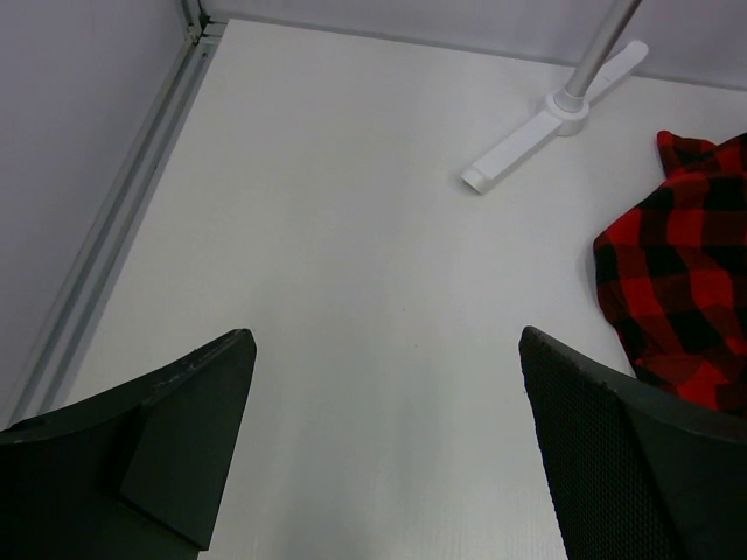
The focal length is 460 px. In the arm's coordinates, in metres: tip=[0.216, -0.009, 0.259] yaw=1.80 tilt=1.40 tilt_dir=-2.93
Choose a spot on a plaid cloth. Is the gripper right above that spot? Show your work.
Plaid cloth: pixel (670, 259)
Where the gripper would land: (357, 460)
Error right in the picture ≈ 0.320 m
Error up in the picture ≈ 0.198 m
Picture right, in the arm's axes = (cos(yaw), sin(yaw)) = (cos(1.80), sin(1.80)) = (-0.227, 0.974)
Picture up, in the arm's axes = (-sin(yaw), cos(yaw)) = (-0.974, -0.227)
Move = error right · picture right + error up · picture up = 0.320 · (-0.227, 0.974) + 0.198 · (-0.974, -0.227) = (-0.265, 0.267) m
Target = tip + move = (0.216, -0.009) + (-0.265, 0.267) = (-0.049, 0.258) m
Distance to move = √((-0.265)² + 0.267²) = 0.376 m
Lined up (within 0.02 m)? 0.376 ≥ 0.02, so no
